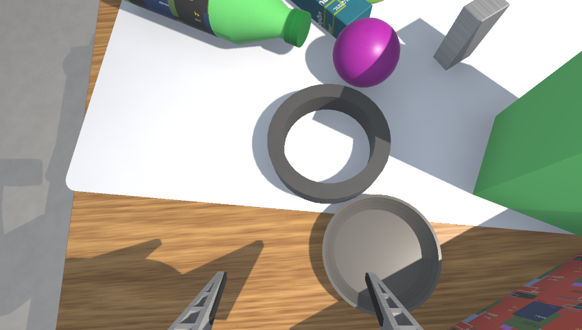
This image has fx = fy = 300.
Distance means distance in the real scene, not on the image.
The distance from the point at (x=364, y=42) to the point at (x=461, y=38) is 0.08 m.
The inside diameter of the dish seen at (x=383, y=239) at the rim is 0.08 m.
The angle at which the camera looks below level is 73 deg.
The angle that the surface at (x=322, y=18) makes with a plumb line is 0 deg.
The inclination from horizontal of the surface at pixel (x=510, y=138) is 90 deg.
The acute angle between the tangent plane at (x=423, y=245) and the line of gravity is 35 deg.
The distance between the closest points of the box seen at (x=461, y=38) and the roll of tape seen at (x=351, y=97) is 0.09 m.
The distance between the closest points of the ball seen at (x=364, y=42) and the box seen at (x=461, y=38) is 0.04 m.
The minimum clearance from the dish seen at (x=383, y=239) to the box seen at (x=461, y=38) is 0.14 m.
